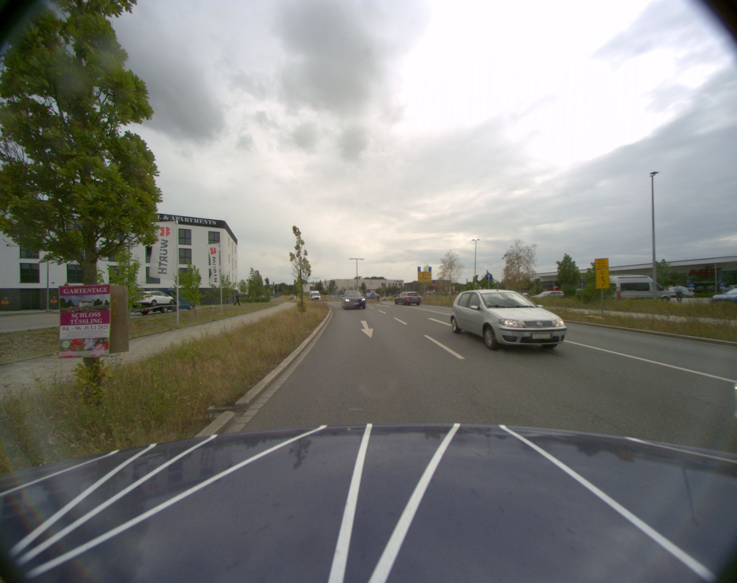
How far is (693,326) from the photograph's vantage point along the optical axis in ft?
31.0

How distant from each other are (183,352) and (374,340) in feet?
17.3

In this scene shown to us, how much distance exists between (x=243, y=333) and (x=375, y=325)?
5.59 m

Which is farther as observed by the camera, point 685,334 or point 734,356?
point 685,334

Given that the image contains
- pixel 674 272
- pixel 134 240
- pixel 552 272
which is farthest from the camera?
pixel 552 272

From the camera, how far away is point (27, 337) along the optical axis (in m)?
12.4

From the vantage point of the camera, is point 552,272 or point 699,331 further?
point 552,272

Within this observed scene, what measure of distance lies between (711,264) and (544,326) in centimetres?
6853

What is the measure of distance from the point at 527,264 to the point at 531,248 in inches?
68.1

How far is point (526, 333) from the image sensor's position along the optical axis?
221 inches

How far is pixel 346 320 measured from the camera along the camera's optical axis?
49.6 feet

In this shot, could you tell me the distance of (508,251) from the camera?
26856 millimetres

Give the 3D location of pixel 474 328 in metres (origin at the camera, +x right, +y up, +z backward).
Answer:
(2.83, -0.91, -7.00)

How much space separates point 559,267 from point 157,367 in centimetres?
3343

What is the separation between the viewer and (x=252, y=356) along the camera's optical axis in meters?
5.93

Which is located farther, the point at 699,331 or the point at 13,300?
the point at 13,300

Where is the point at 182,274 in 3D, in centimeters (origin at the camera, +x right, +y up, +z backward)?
(-1409, 149, -1949)

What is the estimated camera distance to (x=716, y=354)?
6.43 m

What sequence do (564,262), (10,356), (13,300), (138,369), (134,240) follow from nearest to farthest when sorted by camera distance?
(134,240), (138,369), (10,356), (564,262), (13,300)

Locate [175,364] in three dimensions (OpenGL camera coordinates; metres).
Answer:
(-4.33, -1.55, -5.75)

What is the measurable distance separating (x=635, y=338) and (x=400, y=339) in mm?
7656

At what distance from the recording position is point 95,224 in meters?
2.84

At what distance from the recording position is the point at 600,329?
10.1m
